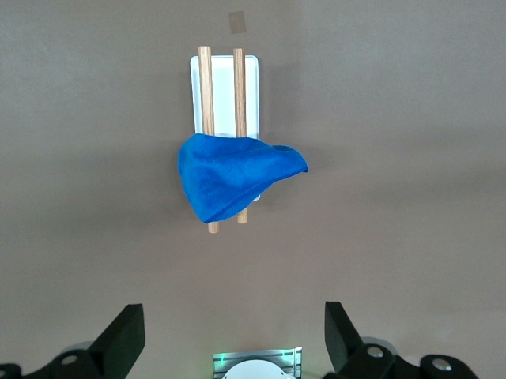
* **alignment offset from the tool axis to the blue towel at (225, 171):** Left by 2.8 cm and up by 6.9 cm.
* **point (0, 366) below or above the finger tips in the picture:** Below.
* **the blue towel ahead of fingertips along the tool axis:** 23.6 cm.
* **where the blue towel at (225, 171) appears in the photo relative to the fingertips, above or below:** Above.
